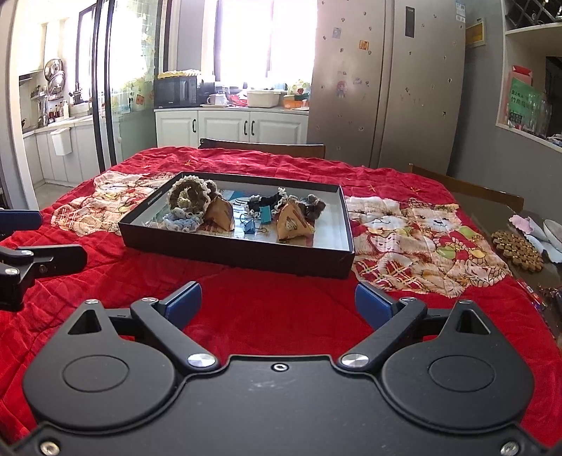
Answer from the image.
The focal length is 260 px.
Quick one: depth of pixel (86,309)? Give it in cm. 6.7 centimetres.
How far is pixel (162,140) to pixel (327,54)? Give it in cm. 159.2 centimetres.
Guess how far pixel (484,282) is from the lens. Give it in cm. 29.4 centimetres.
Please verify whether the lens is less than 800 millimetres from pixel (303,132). No.
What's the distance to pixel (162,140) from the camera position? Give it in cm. 210.7 centimetres.
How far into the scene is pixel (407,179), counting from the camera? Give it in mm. 641 millimetres.
